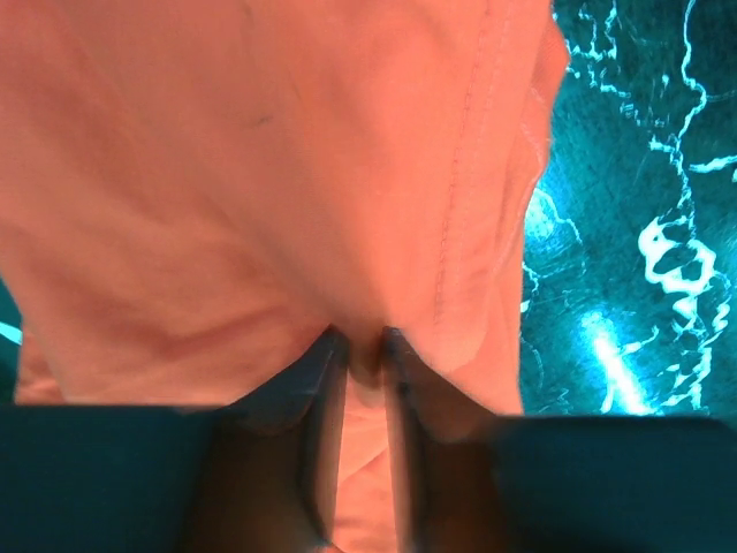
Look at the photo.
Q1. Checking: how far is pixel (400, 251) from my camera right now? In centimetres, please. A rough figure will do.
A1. 14 centimetres

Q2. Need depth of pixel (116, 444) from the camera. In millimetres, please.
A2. 33 millimetres

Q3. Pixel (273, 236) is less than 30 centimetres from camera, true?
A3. Yes

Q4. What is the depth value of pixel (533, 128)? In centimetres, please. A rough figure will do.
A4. 14 centimetres

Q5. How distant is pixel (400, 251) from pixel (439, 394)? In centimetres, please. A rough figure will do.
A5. 6 centimetres

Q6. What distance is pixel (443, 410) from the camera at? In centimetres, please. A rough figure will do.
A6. 8 centimetres

